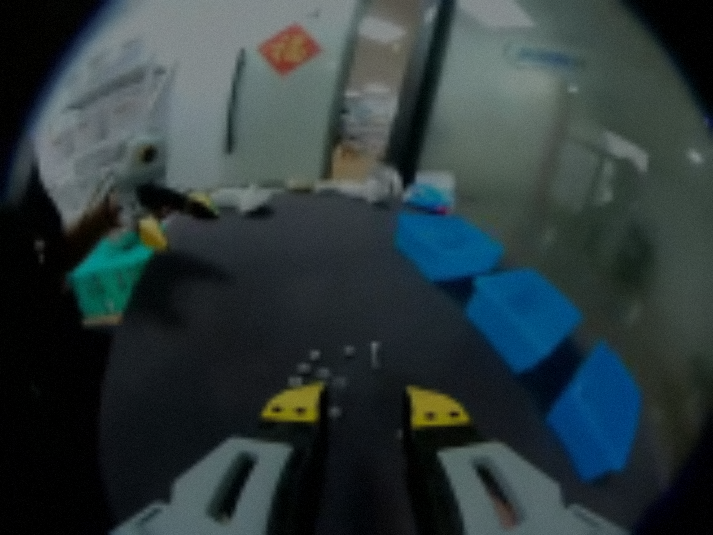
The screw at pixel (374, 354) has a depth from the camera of 21 centimeters.
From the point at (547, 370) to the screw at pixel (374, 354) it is 23 centimeters.
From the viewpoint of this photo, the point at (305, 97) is 122 centimeters away.
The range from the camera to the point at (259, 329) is 20 centimeters.
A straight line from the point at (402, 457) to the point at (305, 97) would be 177 centimeters long.
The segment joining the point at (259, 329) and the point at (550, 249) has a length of 54 centimeters.
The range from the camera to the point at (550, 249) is 39 centimeters.
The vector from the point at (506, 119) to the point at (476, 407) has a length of 61 centimeters.
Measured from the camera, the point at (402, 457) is 13 centimeters away.
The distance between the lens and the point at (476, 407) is 17 centimeters.
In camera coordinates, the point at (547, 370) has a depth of 22 centimeters.
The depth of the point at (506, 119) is 41 centimeters.
